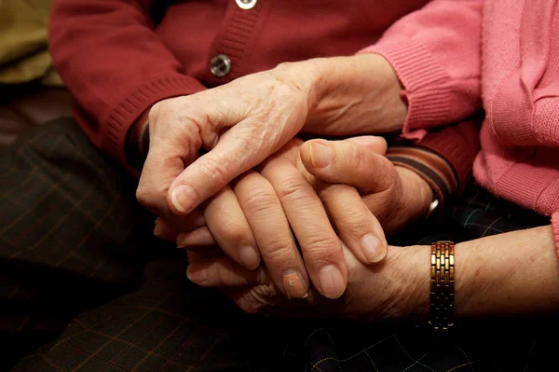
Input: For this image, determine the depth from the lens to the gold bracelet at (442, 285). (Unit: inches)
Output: About 18.5 in.
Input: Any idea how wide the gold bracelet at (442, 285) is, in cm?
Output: Around 1.5 cm across.
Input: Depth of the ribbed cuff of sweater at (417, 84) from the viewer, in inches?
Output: It's 22.0 in away.
